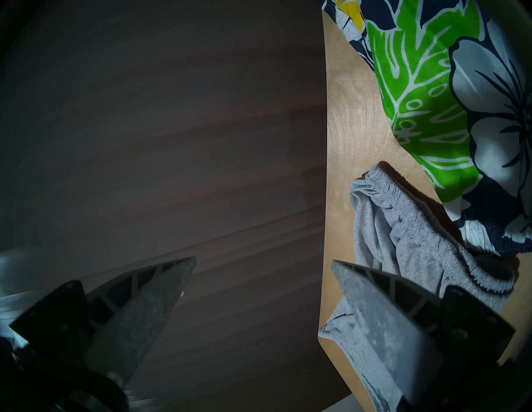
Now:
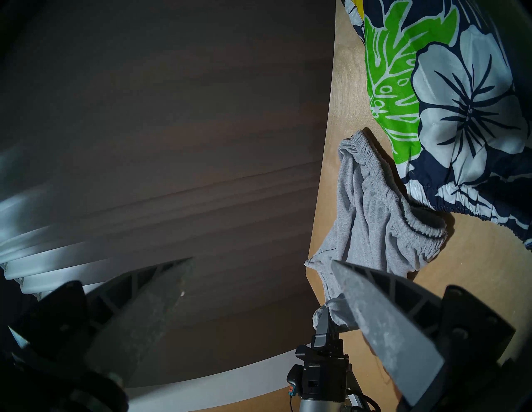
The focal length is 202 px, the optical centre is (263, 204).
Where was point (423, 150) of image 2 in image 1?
[483, 177]
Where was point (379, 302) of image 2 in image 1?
on the gripper
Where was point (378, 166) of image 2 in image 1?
[414, 208]
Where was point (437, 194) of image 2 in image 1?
[504, 234]
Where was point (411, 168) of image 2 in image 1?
[467, 204]
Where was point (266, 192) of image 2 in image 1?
[260, 246]
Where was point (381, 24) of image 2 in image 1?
[391, 25]
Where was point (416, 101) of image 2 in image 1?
[461, 113]
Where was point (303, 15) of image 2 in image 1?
[282, 64]
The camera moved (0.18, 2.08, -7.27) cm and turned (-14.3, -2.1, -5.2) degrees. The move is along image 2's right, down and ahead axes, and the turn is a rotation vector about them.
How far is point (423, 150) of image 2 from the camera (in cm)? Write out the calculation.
Same point in image 1: (483, 177)
Lens distortion: too large to triangulate
Depth ≈ 15.9 cm
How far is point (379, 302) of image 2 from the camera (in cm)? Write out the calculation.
Same point in image 1: it moves with the camera, so can't triangulate
Depth ≈ 6.8 cm
